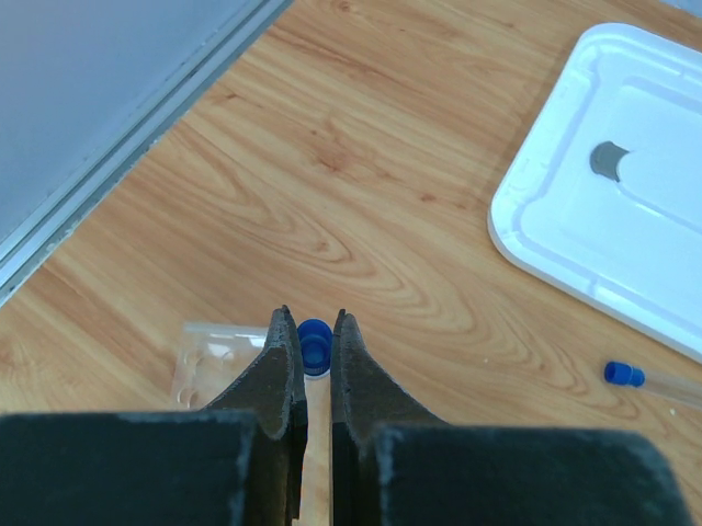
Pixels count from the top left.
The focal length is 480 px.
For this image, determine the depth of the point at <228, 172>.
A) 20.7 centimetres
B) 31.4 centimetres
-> B) 31.4 centimetres
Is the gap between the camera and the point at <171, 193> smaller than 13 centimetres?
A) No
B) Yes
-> A) No
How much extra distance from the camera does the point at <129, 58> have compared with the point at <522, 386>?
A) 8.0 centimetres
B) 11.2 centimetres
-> A) 8.0 centimetres
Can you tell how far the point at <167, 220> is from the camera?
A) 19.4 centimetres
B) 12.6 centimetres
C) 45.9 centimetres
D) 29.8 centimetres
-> D) 29.8 centimetres
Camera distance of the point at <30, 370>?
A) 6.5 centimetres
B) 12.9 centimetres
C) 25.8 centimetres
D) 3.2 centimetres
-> C) 25.8 centimetres
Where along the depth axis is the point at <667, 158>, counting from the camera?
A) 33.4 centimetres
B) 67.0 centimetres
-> A) 33.4 centimetres
